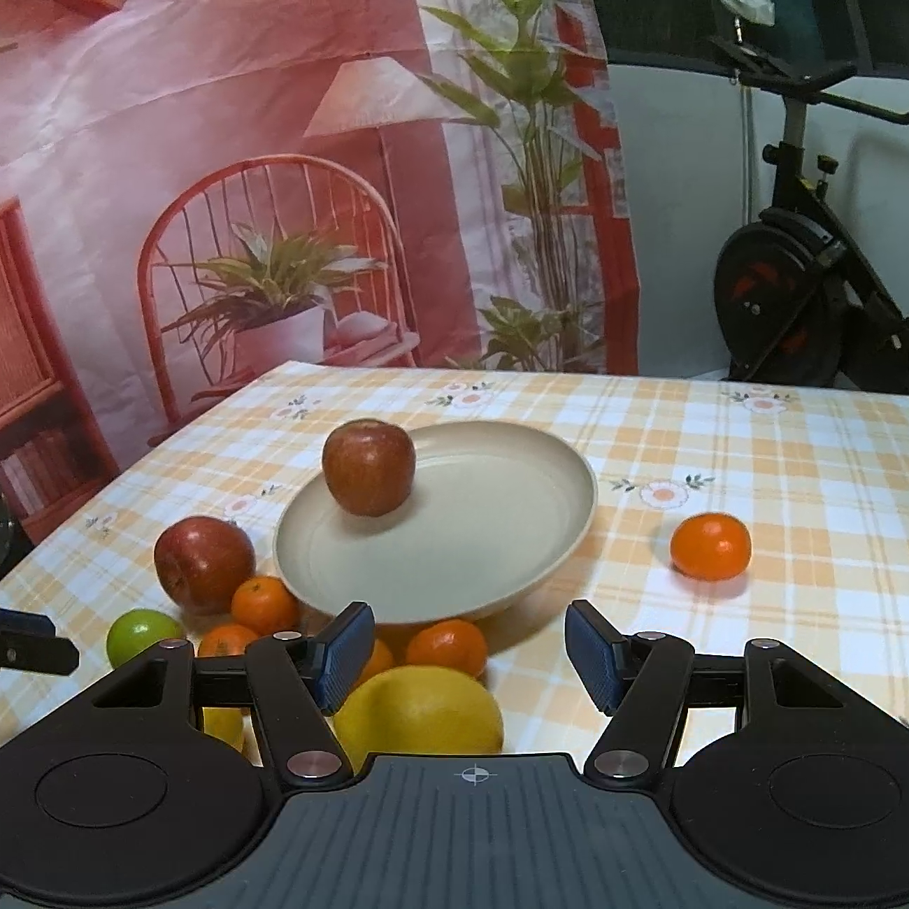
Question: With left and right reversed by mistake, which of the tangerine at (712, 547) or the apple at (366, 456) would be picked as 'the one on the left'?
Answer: the tangerine

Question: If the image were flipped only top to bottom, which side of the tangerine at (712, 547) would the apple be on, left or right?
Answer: left

